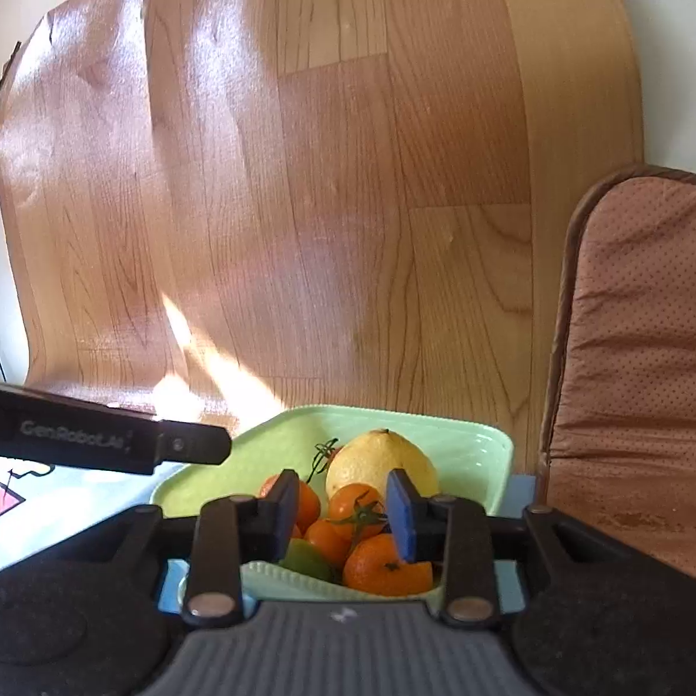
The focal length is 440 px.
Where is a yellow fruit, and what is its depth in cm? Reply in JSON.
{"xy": [365, 461], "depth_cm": 23.8}
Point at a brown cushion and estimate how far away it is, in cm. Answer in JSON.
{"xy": [682, 424], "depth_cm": 26.2}
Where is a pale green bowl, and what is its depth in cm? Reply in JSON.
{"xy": [469, 456], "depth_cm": 27.4}
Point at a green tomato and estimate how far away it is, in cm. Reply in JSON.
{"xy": [303, 557], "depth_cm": 17.8}
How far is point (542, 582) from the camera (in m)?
0.06
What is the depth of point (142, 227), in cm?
39.0
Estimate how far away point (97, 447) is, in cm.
11.3
